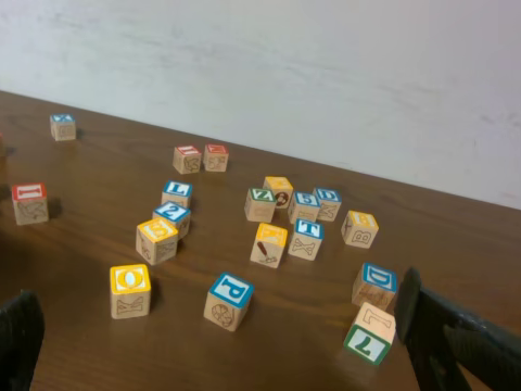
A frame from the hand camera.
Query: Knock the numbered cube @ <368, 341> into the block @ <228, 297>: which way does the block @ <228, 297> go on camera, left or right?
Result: left
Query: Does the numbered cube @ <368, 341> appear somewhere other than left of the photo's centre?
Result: yes
